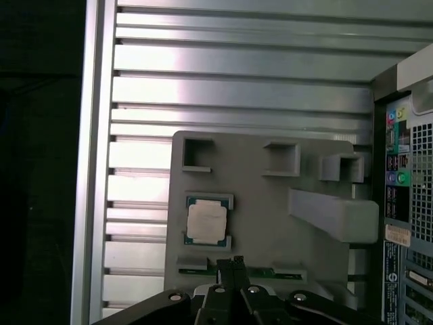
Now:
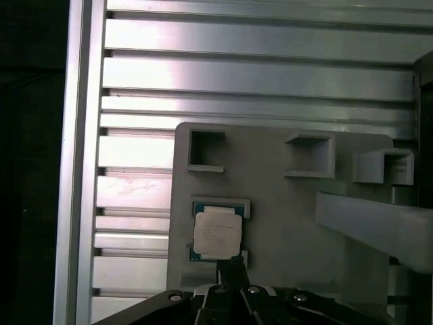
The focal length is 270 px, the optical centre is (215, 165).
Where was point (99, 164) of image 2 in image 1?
[110, 166]
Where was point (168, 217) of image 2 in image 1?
[166, 208]
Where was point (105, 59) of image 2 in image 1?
[114, 78]
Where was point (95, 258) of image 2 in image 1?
[106, 242]
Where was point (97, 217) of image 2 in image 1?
[107, 209]
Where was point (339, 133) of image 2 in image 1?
[307, 140]
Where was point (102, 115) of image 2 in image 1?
[112, 125]
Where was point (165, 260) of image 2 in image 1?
[164, 244]
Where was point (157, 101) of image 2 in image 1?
[158, 113]
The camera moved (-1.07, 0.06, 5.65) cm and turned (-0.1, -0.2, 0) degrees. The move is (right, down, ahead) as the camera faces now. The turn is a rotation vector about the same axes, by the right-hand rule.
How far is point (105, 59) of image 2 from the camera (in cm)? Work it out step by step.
In image 1: (114, 78)
Lens distortion: small
Corrected for the turn = (114, 78) rotated by (0.1, 0.2, 0) degrees = (115, 78)
Parallax in y = 78 - 59 = 19 px
Pixels from centre = 78 - 165 = -87 px
Depth = (focal length · move down - pixels from centre · move ahead) / parallax = (270 · 0.06 - (-87) · 5.65) / 19 = (16.2 - (-491.55)) / 19 = 507.75 / 19 = 26.7 cm
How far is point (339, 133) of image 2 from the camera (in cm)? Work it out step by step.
In image 1: (307, 140)
Lens distortion: small
Corrected for the turn = (307, 140) rotated by (0.1, 0.2, 0) degrees = (308, 139)
Parallax in x = 308 - 339 = -31 px
Pixels from centre = 308 - 215 = 93 px
Depth = (focal length · move right - pixels from centre · move ahead) / parallax = (270 · (-1.07) - 93 · 5.65) / (-31) = (-288.9 - 525.45) / (-31) = -814.35 / (-31) = 26.3 cm
